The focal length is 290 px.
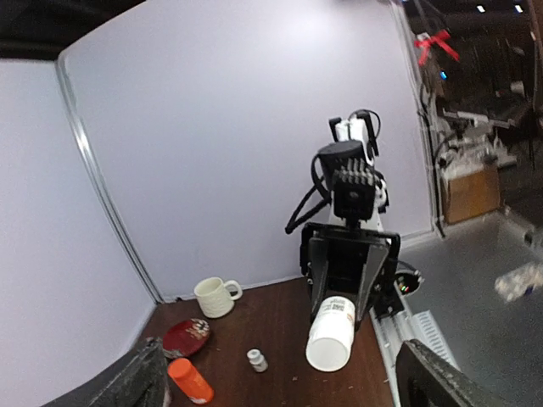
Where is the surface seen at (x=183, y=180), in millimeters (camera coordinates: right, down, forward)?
(-292, -98, 837)

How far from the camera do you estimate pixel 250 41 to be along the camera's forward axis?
674mm

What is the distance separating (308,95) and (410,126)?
0.299 meters

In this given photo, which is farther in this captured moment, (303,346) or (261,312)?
(261,312)

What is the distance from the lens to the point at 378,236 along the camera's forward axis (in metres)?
0.270

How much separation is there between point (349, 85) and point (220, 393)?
0.819 m

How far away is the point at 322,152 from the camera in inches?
12.99

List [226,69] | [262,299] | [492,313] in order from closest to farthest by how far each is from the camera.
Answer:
1. [492,313]
2. [226,69]
3. [262,299]

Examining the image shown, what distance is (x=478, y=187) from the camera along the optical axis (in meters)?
0.748

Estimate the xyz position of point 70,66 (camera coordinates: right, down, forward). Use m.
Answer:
(-0.712, -0.498, 0.710)

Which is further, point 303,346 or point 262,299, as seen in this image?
point 262,299

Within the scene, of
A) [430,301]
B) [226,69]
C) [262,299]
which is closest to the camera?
[430,301]

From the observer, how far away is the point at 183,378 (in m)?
0.472

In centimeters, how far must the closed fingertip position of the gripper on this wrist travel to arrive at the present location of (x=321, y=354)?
9.6

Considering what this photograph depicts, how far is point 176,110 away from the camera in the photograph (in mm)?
759

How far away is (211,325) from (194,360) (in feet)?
0.451

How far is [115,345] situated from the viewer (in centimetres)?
69.4

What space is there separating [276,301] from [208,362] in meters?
0.261

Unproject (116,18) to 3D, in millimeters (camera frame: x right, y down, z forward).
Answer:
(-508, -606, 652)

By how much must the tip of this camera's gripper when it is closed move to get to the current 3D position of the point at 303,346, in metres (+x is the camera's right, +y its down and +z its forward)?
(0.053, 0.252, 0.508)

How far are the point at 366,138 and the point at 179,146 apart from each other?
54.2cm

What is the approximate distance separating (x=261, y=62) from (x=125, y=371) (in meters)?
0.772

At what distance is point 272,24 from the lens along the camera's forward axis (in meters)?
0.651

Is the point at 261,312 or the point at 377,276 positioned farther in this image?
the point at 261,312

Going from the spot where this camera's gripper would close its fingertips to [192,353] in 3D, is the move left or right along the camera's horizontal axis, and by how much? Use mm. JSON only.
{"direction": "left", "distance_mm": 231}

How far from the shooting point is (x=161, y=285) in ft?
3.276

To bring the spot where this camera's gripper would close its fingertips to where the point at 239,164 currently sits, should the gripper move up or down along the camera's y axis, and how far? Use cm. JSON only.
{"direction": "up", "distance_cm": 18.8}
